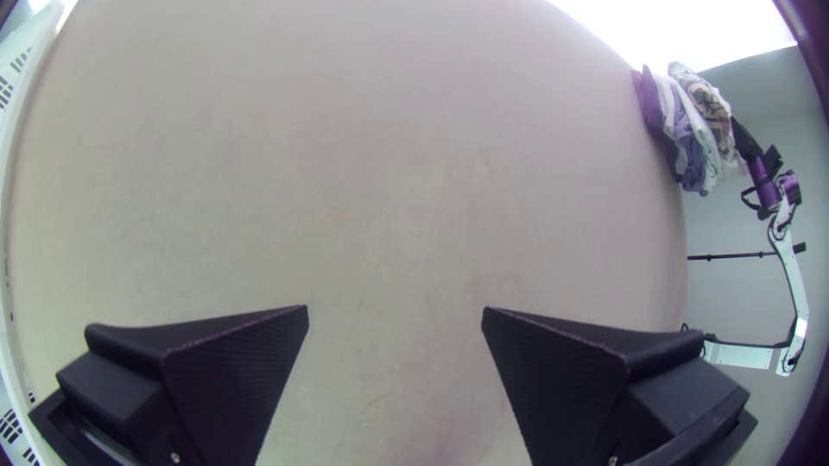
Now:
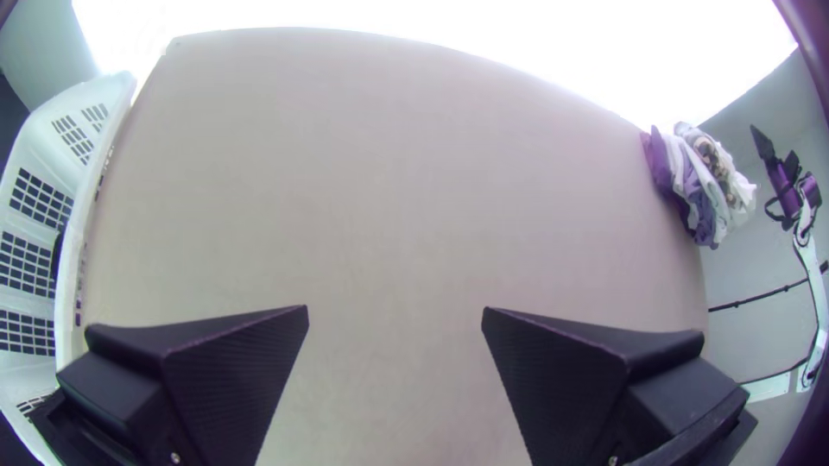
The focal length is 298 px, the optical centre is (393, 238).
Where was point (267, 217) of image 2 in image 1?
[204, 131]
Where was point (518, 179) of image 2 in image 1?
[519, 90]
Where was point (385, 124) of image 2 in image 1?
[362, 14]
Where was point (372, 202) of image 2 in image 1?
[347, 103]
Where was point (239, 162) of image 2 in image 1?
[171, 68]
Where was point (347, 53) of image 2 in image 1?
out of view
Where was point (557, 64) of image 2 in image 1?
out of view
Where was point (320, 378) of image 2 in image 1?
hidden
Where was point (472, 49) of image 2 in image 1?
out of view
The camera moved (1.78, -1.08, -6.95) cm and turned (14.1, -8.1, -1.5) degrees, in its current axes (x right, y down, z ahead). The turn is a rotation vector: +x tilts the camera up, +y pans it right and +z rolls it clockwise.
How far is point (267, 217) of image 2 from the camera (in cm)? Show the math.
Same point in image 1: (204, 131)
Lens distortion: too large to triangulate
Depth ≈ 25.1 cm
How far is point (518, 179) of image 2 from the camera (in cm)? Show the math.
Same point in image 1: (519, 90)
Lens distortion: too large to triangulate
Depth ≈ 33.8 cm
